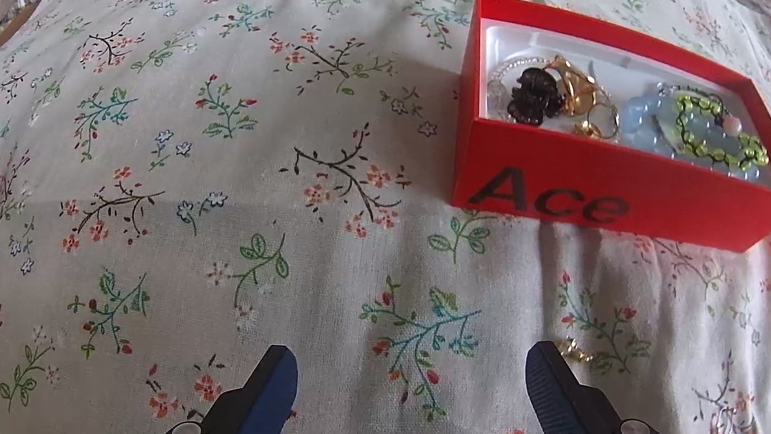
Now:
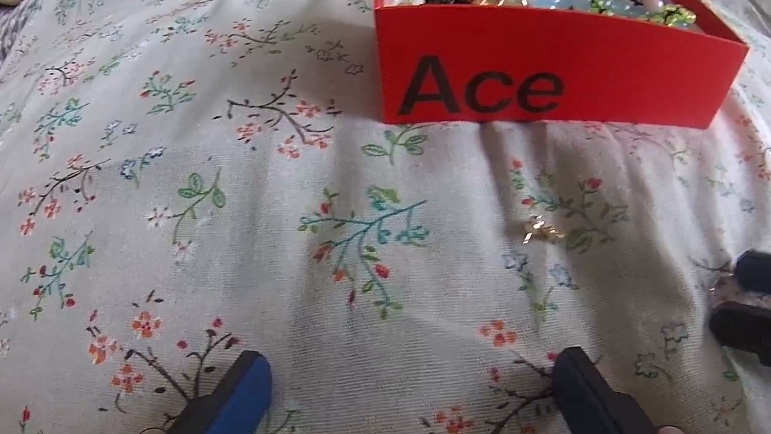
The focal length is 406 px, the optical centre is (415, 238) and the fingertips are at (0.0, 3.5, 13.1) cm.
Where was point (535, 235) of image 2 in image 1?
[566, 355]
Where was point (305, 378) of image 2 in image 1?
out of view
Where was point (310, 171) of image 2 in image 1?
[375, 254]
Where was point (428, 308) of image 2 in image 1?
[467, 416]
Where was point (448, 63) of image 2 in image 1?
[528, 176]
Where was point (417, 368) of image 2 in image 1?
out of view
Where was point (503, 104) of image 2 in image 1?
[567, 212]
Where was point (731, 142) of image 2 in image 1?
[760, 267]
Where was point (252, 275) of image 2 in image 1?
[312, 354]
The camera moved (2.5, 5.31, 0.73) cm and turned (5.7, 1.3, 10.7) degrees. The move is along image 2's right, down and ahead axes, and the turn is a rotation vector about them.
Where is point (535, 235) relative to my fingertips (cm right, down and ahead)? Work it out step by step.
In image 1: (566, 355)
Lens distortion: significant, but it mostly cancels in the depth
Without the rotation = (566, 355) rotated by (-5.7, -1.3, -10.7) degrees = (583, 368)
Disparity in y = 368 - 235 = 133 px
Pixels from centre = 368 - 238 = 130 px
Depth = (focal length · move down - pixels from centre · move ahead) / disparity = (406 · 5.31 - 130 · 0.73) / 133 = (2155.86 - 94.9) / 133 = 2060.96 / 133 = 15.5 cm
Right of the camera = (x - centre x) · depth / focal length = (535 - 415) · 15.5 / 406 = 4.6 cm
Down from the camera = (y - centre y) · depth / focal length = (235 - 238) · 15.5 / 406 = -0.1 cm
From the fingertips = (right, down, depth) - fingertips = (4.6, -0.1, 15.5) - (0.0, 3.5, 13.1) = (4.6, -3.6, 2.4) cm
Between the fingers? no
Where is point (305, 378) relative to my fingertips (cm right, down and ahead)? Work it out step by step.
In image 1: out of view, so can't triangulate
Depth ≈ 11.1 cm
Right of the camera ≈ -3.2 cm
Down from the camera ≈ 4.1 cm
From the fingertips = (right, down, depth) - fingertips = (-3.2, 4.1, 11.1) - (0.0, 3.5, 13.1) = (-3.2, 0.6, -2.0) cm
Between the fingers? maybe
